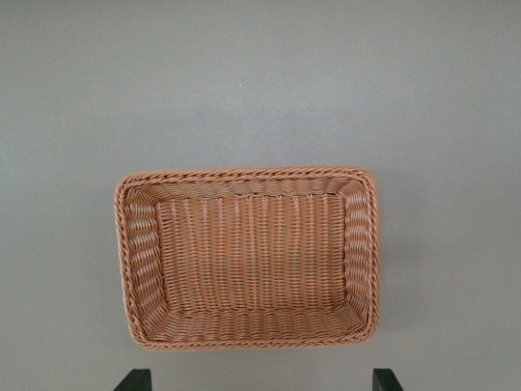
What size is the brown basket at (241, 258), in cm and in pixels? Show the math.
Physical size: about 33.7 cm
Edges: (120, 262), (377, 254)
Apparent size = sqrt((377 - 120)^2 + (262 - 254)^2) = 257 px
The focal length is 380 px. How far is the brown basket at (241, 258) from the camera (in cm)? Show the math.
Depth = focal length * physical size / apparent size = 380 * 33.7 / 257 = 49.8 cm
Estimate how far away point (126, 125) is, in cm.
51.9
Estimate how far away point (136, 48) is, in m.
0.50
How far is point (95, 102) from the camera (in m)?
0.51
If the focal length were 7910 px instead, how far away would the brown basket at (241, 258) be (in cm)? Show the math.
Depth = focal length * physical size / apparent size = 7910 * 33.7 / 257 = 1037.2 cm
